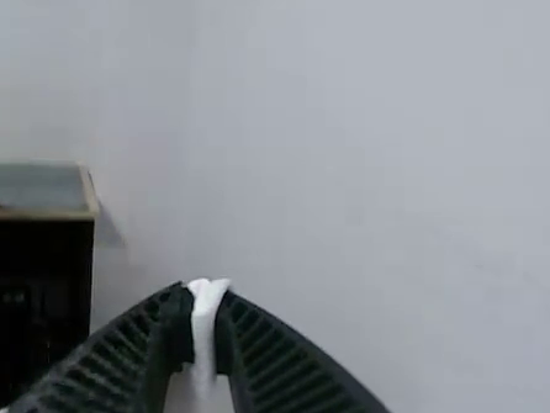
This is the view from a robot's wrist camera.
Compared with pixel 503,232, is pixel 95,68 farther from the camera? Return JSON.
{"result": true}
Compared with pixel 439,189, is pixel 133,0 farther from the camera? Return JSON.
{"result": true}
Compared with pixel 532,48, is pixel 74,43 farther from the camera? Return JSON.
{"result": true}
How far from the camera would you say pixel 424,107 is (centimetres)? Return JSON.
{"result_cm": 47.0}
